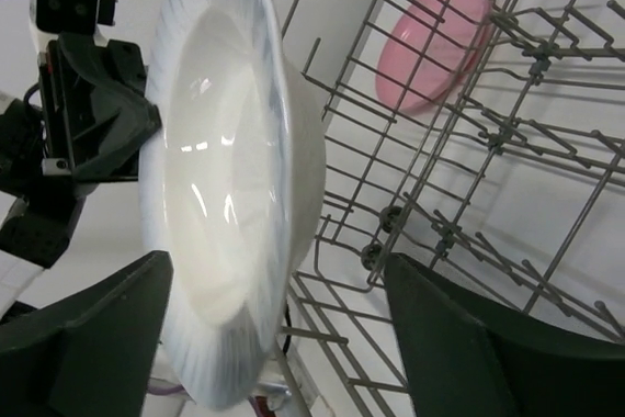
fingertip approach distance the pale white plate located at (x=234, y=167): 6.6cm
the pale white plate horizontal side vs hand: left
